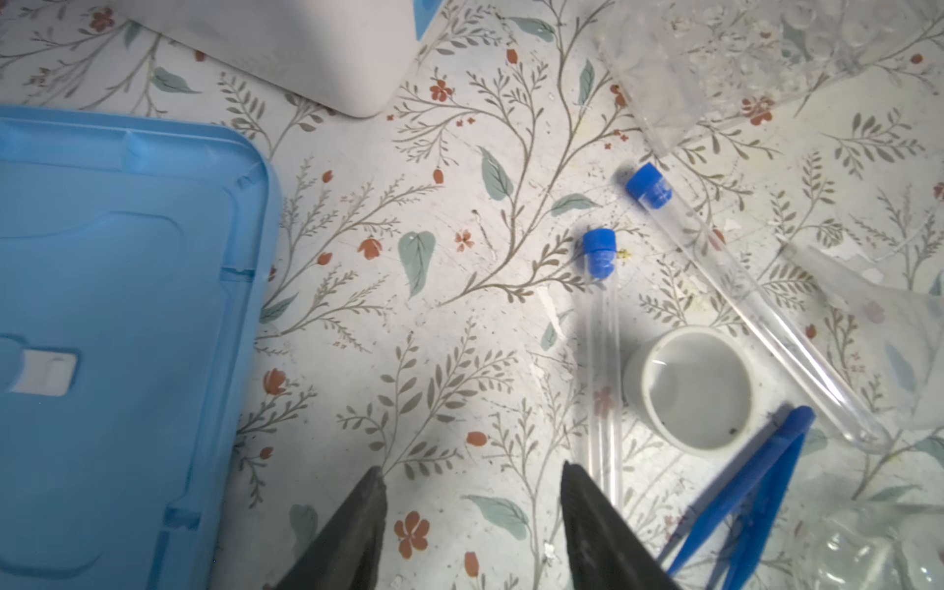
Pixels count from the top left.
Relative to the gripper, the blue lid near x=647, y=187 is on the right.
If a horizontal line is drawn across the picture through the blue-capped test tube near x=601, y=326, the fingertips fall below it.
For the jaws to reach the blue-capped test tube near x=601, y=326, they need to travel 6.5 centimetres to the right, 0.1 centimetres up and 7.8 centimetres forward.
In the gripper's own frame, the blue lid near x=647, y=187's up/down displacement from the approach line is 5.8 centimetres up.
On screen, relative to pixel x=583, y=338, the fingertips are lower.
